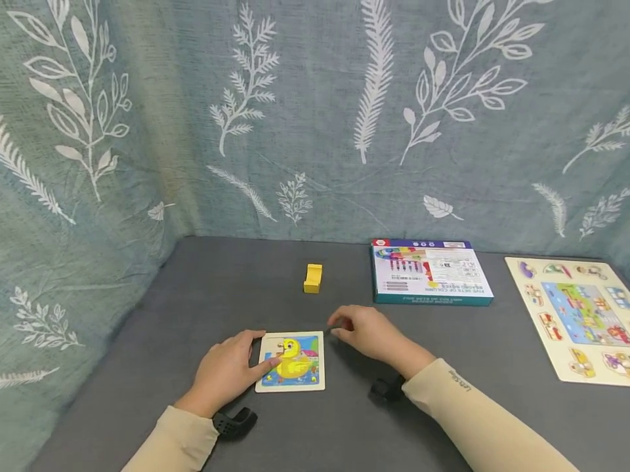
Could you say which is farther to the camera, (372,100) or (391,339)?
(372,100)

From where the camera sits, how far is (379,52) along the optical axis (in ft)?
1.50

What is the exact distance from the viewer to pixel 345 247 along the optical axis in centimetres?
74.6

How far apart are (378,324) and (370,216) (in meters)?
0.28

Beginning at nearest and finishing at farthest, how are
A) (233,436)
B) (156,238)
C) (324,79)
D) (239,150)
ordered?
(233,436) < (324,79) < (239,150) < (156,238)

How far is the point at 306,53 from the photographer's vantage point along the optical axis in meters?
0.47

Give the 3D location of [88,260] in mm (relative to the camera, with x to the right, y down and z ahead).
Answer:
(-334, 41, 493)

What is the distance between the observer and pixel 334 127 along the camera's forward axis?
55.0cm

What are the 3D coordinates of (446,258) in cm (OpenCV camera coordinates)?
(27.8, 5.2, 67.4)

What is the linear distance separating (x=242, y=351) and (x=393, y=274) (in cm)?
32.5

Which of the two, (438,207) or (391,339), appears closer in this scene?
(391,339)

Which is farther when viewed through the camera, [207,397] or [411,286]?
[411,286]

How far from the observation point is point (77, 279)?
0.49 m

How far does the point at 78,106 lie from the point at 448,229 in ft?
2.19

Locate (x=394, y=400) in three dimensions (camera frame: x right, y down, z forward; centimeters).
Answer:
(11.7, 27.0, 47.7)

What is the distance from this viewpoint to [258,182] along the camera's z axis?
0.65 metres

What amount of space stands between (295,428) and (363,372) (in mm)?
137

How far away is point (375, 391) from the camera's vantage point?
480 mm

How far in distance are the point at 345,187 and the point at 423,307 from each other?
30.0cm

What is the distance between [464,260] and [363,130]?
0.37m

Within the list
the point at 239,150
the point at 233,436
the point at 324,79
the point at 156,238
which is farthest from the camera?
the point at 156,238

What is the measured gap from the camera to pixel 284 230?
2.418 ft

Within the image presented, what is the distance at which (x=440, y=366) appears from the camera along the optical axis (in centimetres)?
41.3
